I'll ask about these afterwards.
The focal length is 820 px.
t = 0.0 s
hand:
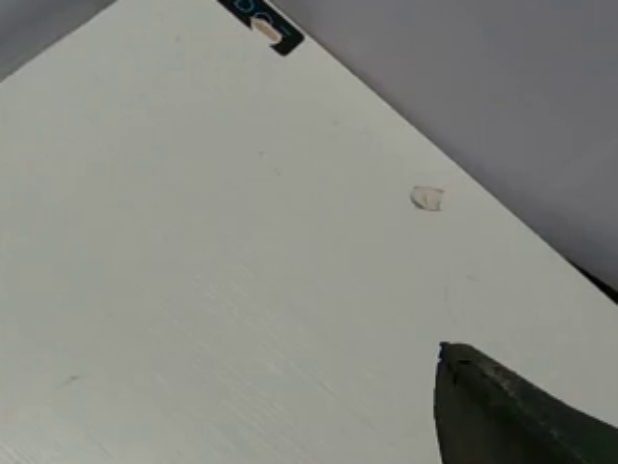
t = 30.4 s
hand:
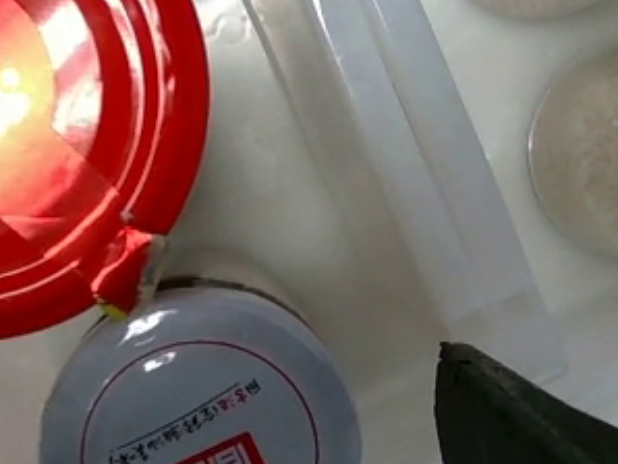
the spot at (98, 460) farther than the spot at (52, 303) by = 3.9 cm
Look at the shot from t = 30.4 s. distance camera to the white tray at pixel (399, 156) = 16.9 cm
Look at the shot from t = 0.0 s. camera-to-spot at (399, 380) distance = 53.8 cm
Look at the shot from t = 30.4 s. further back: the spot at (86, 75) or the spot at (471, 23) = The spot at (471, 23)
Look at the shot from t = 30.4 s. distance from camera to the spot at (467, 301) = 17.4 cm
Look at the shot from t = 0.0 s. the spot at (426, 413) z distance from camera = 53.6 cm
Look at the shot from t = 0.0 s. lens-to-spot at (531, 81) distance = 60.6 cm
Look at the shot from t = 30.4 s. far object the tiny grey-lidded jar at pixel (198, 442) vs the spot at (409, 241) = The spot at (409, 241)
